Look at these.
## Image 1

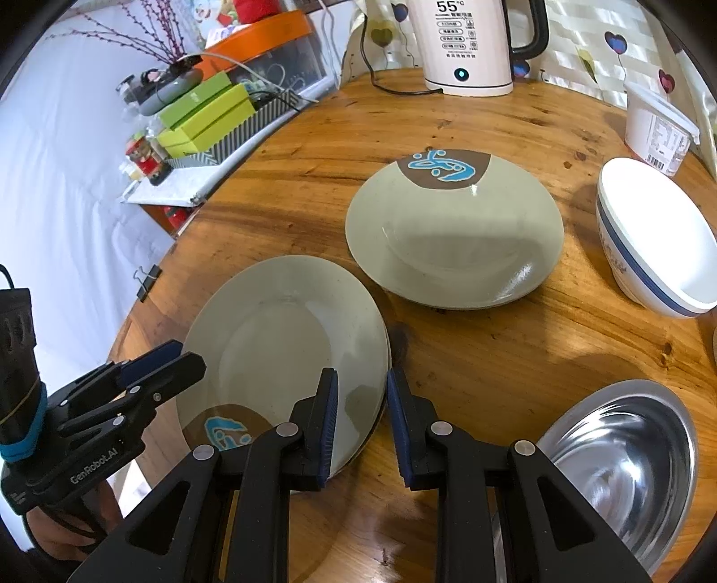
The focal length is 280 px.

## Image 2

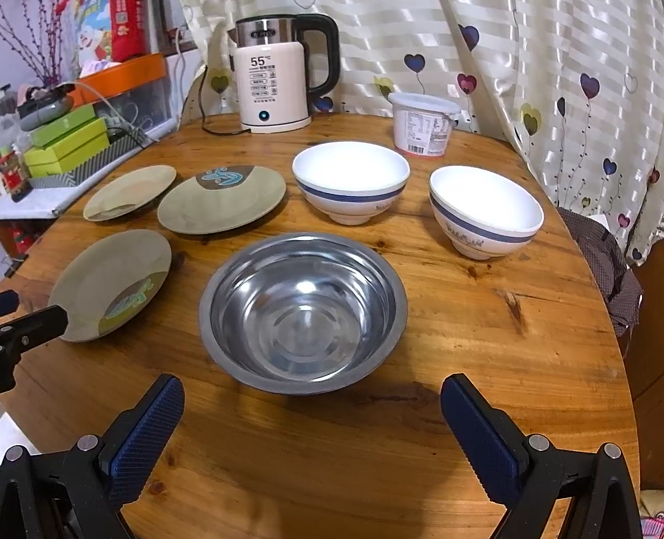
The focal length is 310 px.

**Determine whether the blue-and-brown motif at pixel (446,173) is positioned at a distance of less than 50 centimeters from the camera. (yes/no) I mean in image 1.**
Yes.

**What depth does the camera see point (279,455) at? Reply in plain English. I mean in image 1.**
The z-distance from the camera to point (279,455) is 6.5 centimeters.

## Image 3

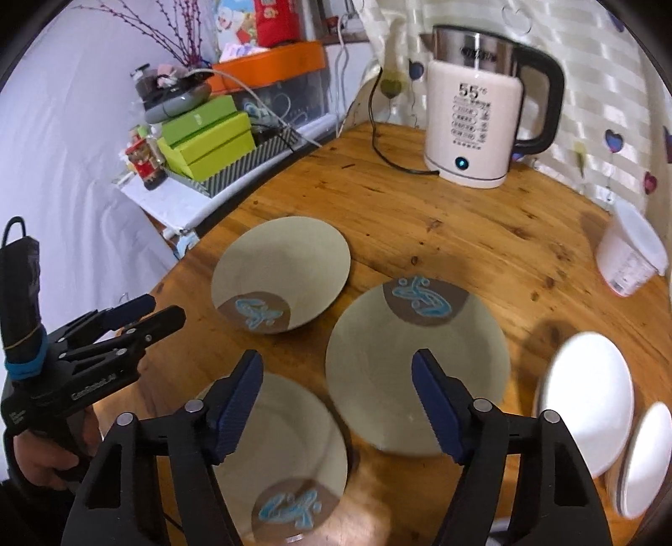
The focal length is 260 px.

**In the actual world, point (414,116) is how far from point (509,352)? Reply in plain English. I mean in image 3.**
Between point (414,116) and point (509,352), the distance is 49.3 centimeters.

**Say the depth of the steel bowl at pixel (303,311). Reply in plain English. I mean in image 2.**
The distance between the lens and the steel bowl at pixel (303,311) is 22.7 centimeters.

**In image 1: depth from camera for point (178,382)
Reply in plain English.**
The camera is separated from point (178,382) by 13.3 centimeters.

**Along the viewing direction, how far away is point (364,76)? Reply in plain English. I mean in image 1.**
From the lens, point (364,76) is about 43.5 centimeters away.

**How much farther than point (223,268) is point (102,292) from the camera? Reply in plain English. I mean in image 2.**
The additional distance from the camera to point (102,292), beyond point (223,268), is 3.1 centimeters.

